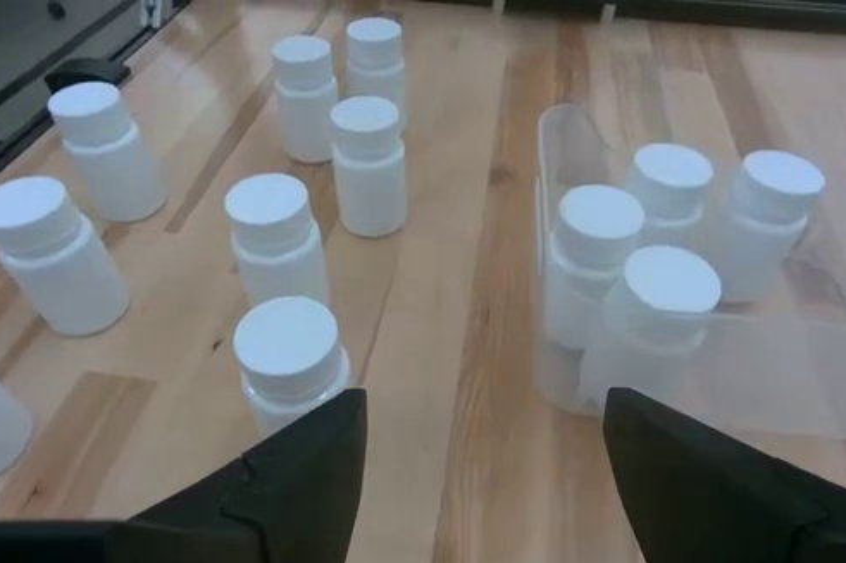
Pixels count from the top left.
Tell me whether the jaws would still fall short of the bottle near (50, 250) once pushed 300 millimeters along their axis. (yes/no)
no

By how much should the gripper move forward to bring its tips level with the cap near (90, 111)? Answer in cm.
approx. 21.1 centimeters

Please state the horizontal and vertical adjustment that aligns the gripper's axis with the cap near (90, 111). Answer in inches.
left 7.4 inches; up 2.1 inches

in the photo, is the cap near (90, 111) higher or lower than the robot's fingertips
higher

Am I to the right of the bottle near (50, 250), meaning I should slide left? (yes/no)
yes

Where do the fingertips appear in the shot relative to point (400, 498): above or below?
above

